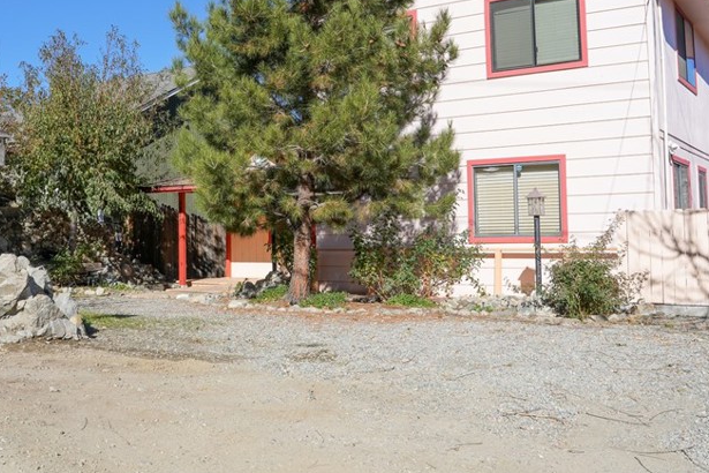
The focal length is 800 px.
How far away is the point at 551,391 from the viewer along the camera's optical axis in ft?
21.5

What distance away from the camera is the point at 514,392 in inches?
256

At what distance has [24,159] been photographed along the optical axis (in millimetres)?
15269

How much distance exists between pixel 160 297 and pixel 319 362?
7678 millimetres

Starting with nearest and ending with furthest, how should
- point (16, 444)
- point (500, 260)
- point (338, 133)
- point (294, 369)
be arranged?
point (16, 444)
point (294, 369)
point (338, 133)
point (500, 260)

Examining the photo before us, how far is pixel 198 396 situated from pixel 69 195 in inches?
425

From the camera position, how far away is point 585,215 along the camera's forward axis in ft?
41.8

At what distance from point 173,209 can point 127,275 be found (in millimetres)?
2167

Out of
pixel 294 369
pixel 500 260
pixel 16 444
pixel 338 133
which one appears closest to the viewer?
pixel 16 444

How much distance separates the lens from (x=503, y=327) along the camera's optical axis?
10402mm

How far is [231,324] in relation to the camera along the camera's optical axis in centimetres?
1064

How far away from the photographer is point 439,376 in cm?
709

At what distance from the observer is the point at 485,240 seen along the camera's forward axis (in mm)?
13345

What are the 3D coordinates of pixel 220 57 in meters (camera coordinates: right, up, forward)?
(-1.98, 2.65, 11.66)

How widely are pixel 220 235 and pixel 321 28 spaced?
8452mm

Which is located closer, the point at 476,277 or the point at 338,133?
the point at 338,133

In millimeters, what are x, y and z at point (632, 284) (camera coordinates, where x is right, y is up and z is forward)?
(4049, -679, 12253)

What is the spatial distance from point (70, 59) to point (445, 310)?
29.2 feet

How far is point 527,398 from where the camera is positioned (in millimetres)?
6319

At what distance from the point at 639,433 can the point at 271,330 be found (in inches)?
212

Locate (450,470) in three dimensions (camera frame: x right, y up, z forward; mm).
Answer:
(534, -1316, 4739)

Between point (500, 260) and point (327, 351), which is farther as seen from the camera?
point (500, 260)

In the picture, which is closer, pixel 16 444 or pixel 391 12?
pixel 16 444
